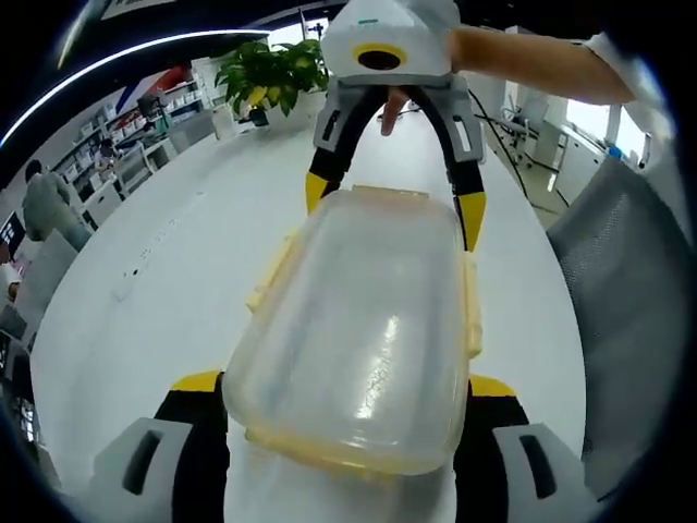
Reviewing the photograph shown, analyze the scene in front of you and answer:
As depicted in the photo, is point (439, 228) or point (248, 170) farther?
point (248, 170)

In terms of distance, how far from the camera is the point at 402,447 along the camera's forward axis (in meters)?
0.062

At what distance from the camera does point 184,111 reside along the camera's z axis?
3.632m

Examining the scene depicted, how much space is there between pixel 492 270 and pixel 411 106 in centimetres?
79.0

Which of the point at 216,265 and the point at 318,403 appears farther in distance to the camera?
the point at 216,265

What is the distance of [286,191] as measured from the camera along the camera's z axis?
1.082 feet

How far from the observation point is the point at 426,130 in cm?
50.7

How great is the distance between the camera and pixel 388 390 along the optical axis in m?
0.076

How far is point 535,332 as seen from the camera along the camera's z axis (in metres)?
0.150

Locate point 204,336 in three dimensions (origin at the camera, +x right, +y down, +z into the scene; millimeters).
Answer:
(-132, 62, 182)

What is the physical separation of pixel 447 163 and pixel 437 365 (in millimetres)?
129

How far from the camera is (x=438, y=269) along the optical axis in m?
0.108

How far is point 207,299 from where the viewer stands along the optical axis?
0.689ft

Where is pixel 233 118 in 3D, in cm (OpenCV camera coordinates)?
(-42.1, -57.4, 66.2)

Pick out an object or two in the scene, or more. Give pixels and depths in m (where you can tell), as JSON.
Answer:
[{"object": "white table", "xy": [163, 272], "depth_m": 0.244}, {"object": "clear plastic food container", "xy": [365, 344]}]

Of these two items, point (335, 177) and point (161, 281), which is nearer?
point (335, 177)

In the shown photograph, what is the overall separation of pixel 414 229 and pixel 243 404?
0.125 metres

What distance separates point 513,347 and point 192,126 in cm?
240.6
